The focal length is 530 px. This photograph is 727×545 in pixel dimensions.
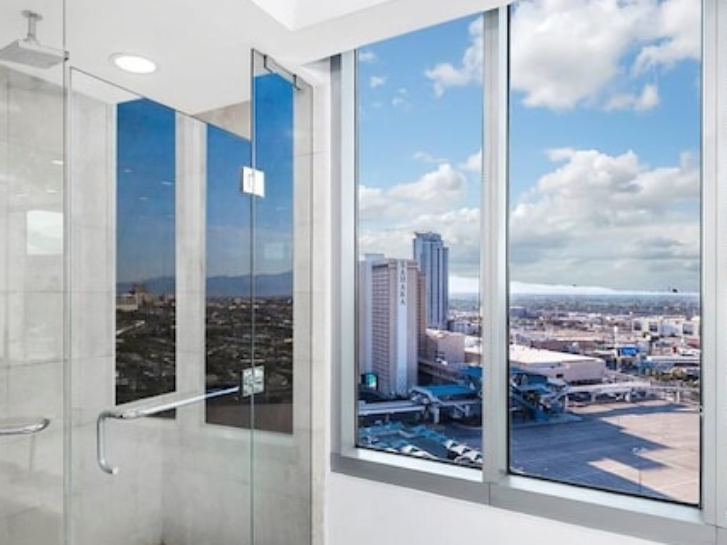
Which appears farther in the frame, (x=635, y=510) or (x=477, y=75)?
(x=477, y=75)

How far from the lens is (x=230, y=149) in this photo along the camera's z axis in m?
1.98

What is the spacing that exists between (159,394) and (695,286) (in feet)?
5.94

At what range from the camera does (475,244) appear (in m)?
2.08

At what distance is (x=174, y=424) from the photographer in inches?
73.2

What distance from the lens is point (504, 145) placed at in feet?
6.62

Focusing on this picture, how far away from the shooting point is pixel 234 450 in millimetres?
2004

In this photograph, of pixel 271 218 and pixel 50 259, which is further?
pixel 271 218

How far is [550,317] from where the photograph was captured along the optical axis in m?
1.95

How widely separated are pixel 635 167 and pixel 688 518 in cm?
113

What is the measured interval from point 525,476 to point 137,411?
1420mm

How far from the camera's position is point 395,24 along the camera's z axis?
6.01 ft

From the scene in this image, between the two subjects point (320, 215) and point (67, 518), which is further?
point (320, 215)

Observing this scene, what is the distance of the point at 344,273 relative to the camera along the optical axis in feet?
7.63

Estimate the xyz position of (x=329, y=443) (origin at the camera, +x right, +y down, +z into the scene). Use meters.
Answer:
(-0.15, 0.74, 2.29)

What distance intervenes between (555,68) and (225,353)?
62.8 inches

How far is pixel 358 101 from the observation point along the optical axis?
2332 millimetres

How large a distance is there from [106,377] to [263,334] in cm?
61

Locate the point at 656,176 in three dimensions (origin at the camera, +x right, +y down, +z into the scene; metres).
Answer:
(0.97, -0.32, 1.78)

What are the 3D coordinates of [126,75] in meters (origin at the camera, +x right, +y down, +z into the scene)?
(-0.79, -0.65, 1.79)

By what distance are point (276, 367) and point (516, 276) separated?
1.02 meters
